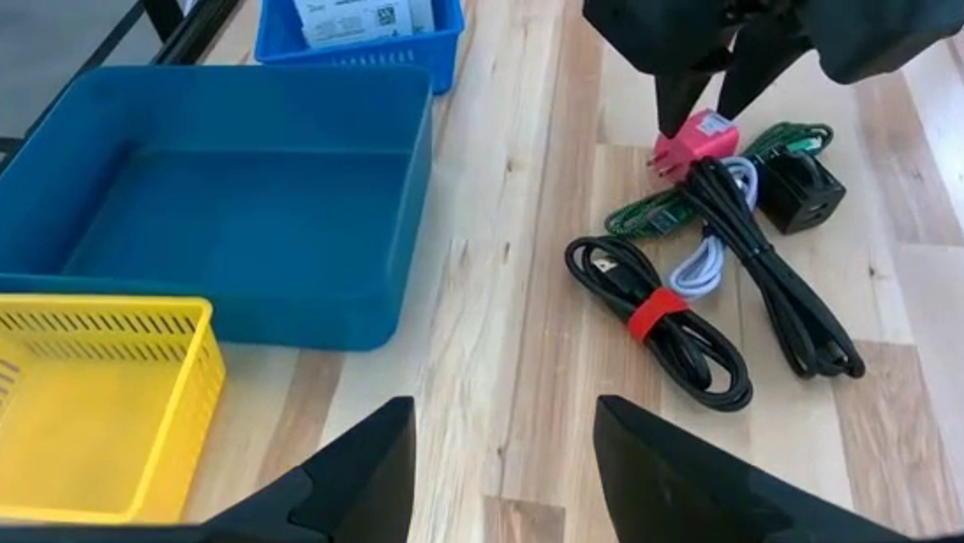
How far is it from the fingertips to the yellow basket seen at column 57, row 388?
a) 0.330 meters
b) 0.164 meters
Answer: a
how far left-right is the pink plug relative to the hand
a) 0.147 meters to the left
b) 0.147 meters to the right
Answer: b
What forward advance puts the fingertips level with the pink plug?
a) 0.465 meters
b) 0.281 meters
Answer: b
